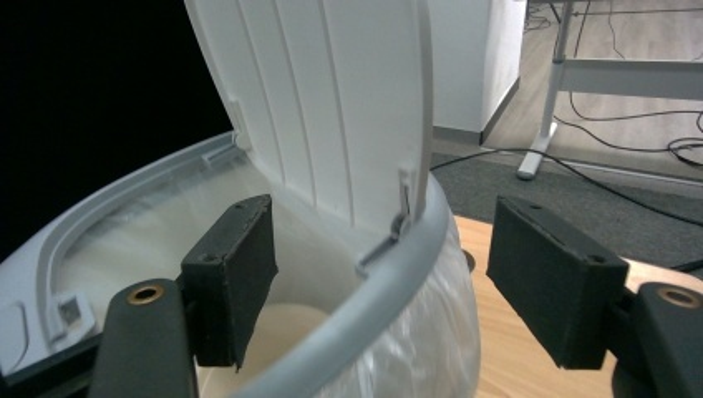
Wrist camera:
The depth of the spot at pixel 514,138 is 179 cm.
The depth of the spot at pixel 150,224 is 23 cm.
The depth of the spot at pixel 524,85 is 226 cm.
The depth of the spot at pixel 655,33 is 254 cm.
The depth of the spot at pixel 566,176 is 151 cm.
